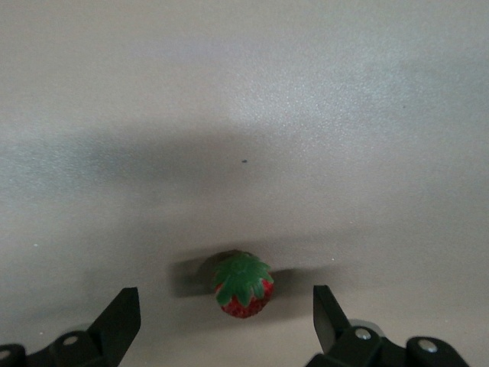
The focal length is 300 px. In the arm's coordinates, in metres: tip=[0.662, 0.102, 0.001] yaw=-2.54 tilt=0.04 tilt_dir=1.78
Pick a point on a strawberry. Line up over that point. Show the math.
Strawberry: at (244, 286)
Spot straight below the gripper: (226, 292)
Offset right in the image ≈ 0.010 m
Offset up in the image ≈ 0.013 m
Image right, in the arm's axes = (cos(yaw), sin(yaw)) = (cos(-2.54), sin(-2.54)) = (-0.824, -0.566)
Image up, in the arm's axes = (-sin(yaw), cos(yaw)) = (0.566, -0.824)
Move = offset right × image right + offset up × image up = 0.010 × (-0.824, -0.566) + 0.013 × (0.566, -0.824) = (-0.001, -0.016) m
Goal = tip + move = (0.662, 0.102) + (-0.001, -0.016) = (0.661, 0.086) m
Distance to move = √((-0.001)² + (-0.016)²) = 0.016 m
Lined up before moving (within 0.02 m)? 0.016 < 0.02, so yes
